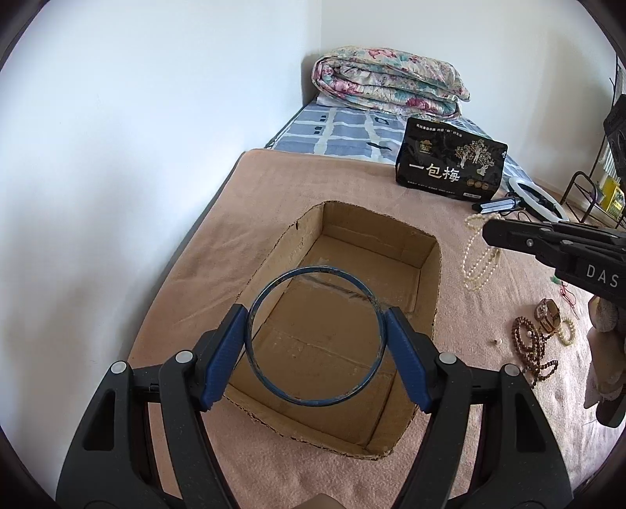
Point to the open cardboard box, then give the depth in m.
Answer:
[428, 250], 0.290 m

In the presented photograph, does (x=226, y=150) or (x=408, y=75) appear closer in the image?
(x=226, y=150)

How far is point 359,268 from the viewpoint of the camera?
315 mm

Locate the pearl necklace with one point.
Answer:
(479,258)

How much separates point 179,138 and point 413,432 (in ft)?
1.59

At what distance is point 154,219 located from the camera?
28.4cm

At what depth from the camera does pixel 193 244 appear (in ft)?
1.11

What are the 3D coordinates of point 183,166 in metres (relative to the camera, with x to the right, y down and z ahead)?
(-0.207, -0.126, 0.327)

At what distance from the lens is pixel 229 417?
0.19 meters

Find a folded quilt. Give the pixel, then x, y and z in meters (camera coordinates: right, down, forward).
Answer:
[387, 84], at (0.327, -0.726, 0.866)

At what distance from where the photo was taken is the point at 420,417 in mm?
186

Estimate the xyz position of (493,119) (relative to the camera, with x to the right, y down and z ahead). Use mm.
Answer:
(1264, -897, 1170)

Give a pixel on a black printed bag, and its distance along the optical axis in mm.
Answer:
[449, 165], 414 mm

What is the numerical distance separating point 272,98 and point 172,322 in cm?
66.0

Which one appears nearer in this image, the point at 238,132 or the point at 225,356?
the point at 225,356

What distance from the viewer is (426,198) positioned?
451 mm

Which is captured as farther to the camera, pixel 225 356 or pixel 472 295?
pixel 472 295

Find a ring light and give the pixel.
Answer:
(536, 195)

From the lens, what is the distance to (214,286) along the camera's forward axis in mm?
292

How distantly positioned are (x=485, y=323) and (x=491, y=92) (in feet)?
5.57

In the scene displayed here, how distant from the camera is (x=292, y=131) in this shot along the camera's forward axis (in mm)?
729

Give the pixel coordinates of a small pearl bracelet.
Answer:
(568,333)

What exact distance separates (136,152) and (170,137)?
0.07m
